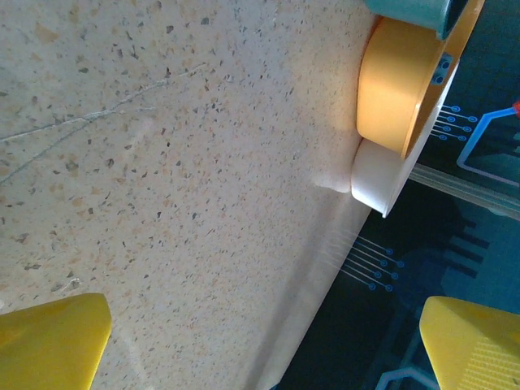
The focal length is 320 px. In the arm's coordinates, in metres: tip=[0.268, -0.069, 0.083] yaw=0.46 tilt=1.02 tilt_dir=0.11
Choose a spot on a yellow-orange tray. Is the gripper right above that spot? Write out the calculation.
Yellow-orange tray: pixel (398, 81)
Going straight down, the gripper lands at: (105, 209)
Gap right in the picture ≈ 0.254 m
Gap up in the picture ≈ -0.033 m, ignoring height (the point only appears above the landing spot because of the viewpoint)
Picture right, in the arm's axes = (cos(yaw), sin(yaw)) = (cos(0.46), sin(0.46)) = (0.896, 0.444)
Picture up, in the arm's axes = (-sin(yaw), cos(yaw)) = (-0.444, 0.896)
Move = gap right × picture right + gap up × picture up = 0.254 × (0.896, 0.444) + (-0.033) × (-0.444, 0.896) = (0.242, 0.083) m
Goal = tip + move = (0.268, -0.069) + (0.242, 0.083) = (0.510, 0.014) m
Length of the move = √(0.242² + 0.083²) = 0.256 m
Lined up (within 0.02 m)? 0.256 ≥ 0.02, so no
